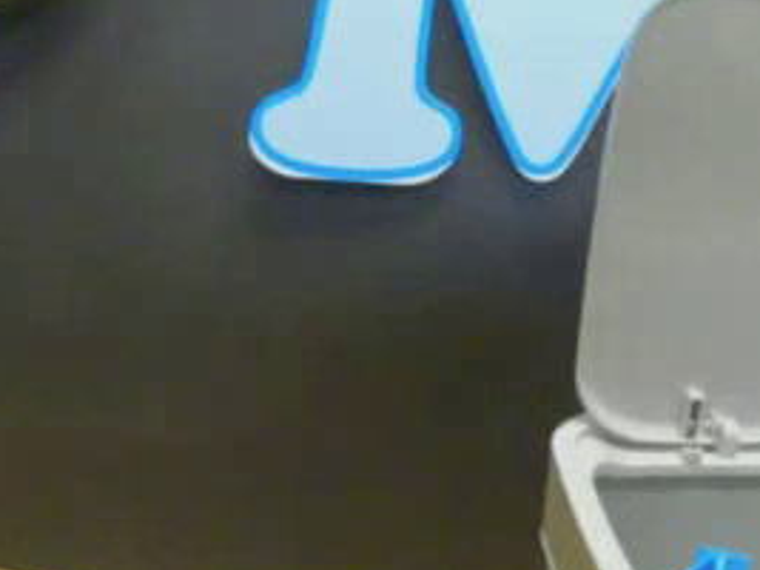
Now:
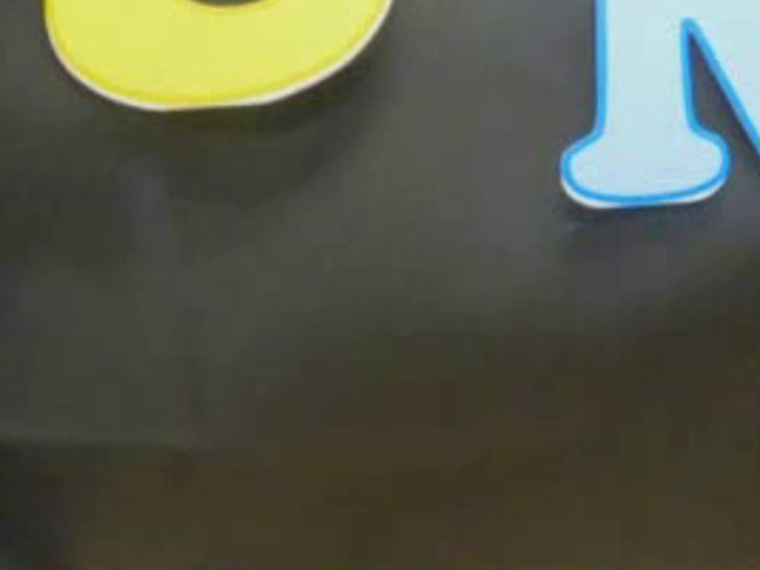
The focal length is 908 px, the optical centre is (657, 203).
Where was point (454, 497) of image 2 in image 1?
[109, 486]
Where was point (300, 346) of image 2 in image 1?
out of view
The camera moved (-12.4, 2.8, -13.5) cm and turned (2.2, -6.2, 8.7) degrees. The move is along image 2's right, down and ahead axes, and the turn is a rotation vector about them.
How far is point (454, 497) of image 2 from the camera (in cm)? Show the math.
In image 1: (109, 486)
Lens distortion: too large to triangulate
Depth by eye ~ 69.6 cm
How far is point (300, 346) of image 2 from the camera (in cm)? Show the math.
In image 1: out of view, so can't triangulate
Depth by eye ~ 67.1 cm
